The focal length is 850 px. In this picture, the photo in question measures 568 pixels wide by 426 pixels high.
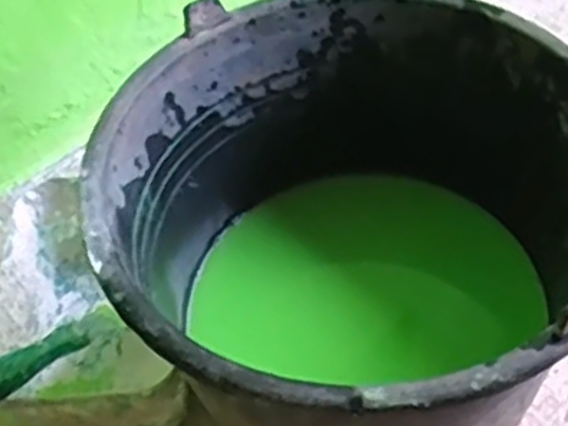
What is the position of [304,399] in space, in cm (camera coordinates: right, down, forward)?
(0.9, 8.3, 37.8)

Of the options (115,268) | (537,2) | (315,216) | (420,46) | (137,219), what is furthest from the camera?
(537,2)

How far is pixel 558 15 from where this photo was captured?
0.967 m

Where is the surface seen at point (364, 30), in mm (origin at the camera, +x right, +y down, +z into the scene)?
(57, -128, 596)

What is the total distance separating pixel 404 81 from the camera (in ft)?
2.024

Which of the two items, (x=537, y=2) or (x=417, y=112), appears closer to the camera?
(x=417, y=112)

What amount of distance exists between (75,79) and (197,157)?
0.280 metres

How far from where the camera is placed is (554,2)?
98.6 centimetres

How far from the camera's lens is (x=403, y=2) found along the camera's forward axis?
57.9 centimetres

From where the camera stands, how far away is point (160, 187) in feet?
1.876

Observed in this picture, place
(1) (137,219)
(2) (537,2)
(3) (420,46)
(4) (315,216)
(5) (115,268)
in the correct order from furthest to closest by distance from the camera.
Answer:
(2) (537,2), (4) (315,216), (3) (420,46), (1) (137,219), (5) (115,268)

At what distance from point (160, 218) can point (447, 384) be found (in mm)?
257

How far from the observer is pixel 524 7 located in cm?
100.4

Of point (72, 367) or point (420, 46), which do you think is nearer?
point (420, 46)

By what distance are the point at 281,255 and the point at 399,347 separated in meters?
0.121

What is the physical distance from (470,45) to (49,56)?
0.409 meters

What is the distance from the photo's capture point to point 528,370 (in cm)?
38.0

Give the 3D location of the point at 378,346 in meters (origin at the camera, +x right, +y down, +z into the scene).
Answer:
(0.078, 0.109, 0.687)

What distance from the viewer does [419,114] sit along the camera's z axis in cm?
62.5

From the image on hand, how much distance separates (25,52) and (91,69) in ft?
0.238

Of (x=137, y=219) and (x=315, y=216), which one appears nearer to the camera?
(x=137, y=219)

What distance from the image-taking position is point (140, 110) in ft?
1.761

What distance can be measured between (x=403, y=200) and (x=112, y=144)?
9.48 inches
